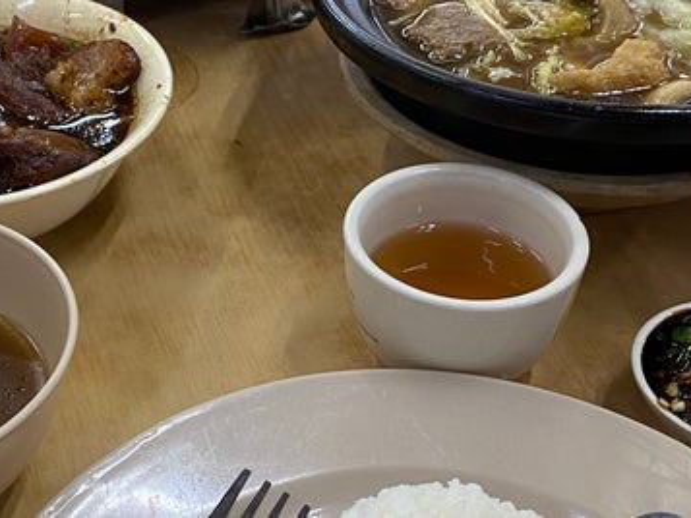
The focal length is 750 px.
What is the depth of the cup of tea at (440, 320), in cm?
25.9
